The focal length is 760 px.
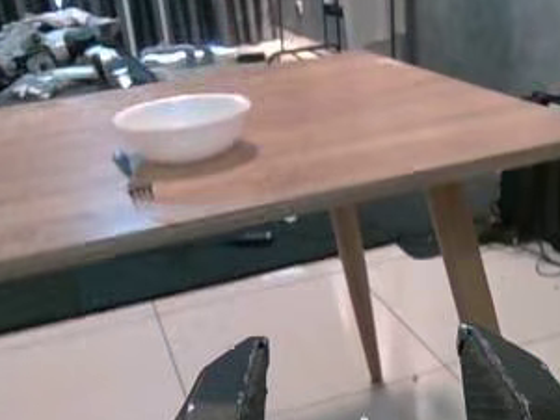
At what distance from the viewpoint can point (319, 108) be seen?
94.1cm

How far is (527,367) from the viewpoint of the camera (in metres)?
0.094

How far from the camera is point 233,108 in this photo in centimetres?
85.8

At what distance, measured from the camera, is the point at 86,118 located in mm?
1055

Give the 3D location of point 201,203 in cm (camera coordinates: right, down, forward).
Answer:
(-7.1, -0.6, 70.4)

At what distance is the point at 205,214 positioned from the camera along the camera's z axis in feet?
2.231

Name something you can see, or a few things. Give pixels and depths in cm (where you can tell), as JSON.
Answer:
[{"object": "white bowl", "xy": [179, 127]}, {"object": "fork", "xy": [134, 177], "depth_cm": 78.6}]

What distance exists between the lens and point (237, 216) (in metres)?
0.683

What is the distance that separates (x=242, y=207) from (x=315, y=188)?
7.1 centimetres

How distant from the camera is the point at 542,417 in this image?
0.267 feet

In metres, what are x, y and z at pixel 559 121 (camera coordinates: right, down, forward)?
(0.306, -0.097, 0.828)

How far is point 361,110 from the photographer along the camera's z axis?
3.004 ft

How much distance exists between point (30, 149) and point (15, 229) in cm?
26.7
